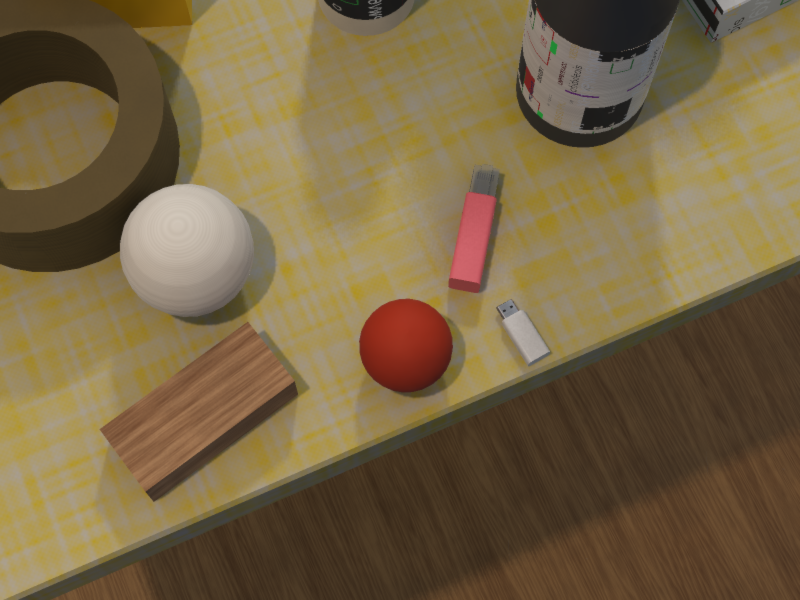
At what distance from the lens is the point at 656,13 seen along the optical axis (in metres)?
0.569

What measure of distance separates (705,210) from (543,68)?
10.5cm

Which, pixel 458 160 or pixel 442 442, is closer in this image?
pixel 458 160

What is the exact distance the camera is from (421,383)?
1.991 feet

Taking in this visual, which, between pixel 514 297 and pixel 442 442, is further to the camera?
pixel 442 442

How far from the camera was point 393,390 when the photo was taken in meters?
0.613

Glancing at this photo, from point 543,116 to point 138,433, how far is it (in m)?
0.227

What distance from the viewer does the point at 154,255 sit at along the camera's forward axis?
59.6cm

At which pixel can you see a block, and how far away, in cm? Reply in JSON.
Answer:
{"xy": [200, 411], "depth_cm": 60.6}

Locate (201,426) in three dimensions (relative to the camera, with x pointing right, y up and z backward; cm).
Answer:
(-8.2, -5.3, -60.4)

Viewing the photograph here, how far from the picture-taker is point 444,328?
1.996ft

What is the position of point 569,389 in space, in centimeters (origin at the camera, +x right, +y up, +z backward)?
(14.9, -7.9, -127.8)

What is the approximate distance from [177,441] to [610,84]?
23.4cm

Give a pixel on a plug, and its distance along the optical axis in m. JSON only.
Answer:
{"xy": [474, 230], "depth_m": 0.641}

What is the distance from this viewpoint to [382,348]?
0.600m

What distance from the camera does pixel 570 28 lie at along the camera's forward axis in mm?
576

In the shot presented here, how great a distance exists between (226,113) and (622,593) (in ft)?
2.273

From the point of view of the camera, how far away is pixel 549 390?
127.8cm

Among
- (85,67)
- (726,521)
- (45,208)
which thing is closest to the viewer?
(45,208)
